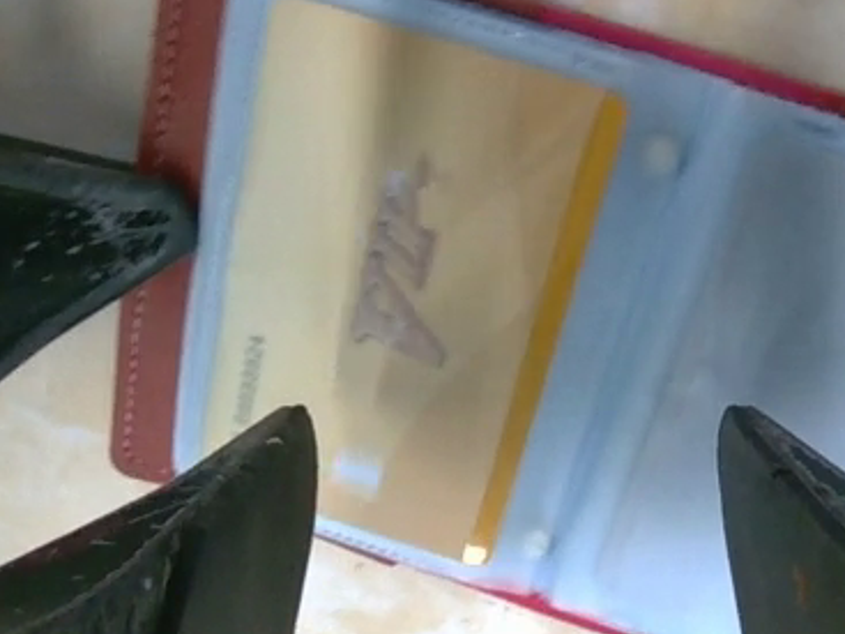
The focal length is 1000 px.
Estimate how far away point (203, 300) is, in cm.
17.6
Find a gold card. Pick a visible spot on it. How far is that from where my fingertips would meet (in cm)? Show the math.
Where the fingertips would meet: pixel (517, 426), depth ≈ 14.9 cm
Gold card: pixel (431, 153), depth ≈ 15.7 cm
Ahead = object depth − fingertip depth = 15.7 − 14.9 = 0.8 cm
Right of the fingertips ≈ -1.4 cm
Down from the fingertips ≈ -4.2 cm
Distance = √(ahead² + right² + down²) = √(0.8² + (-1.4)² + (-4.2)²) = 4.5 cm
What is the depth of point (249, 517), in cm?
11.1
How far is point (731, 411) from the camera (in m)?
0.15
